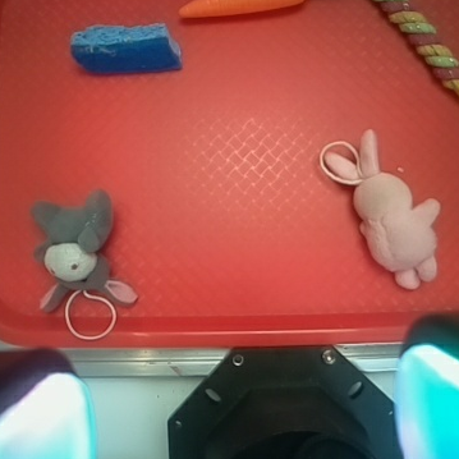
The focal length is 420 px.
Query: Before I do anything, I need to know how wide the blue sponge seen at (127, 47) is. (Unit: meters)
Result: 0.032 m.
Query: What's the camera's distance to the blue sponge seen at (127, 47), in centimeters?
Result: 28.0 cm.
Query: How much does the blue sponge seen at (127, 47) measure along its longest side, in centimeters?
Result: 7.3 cm.
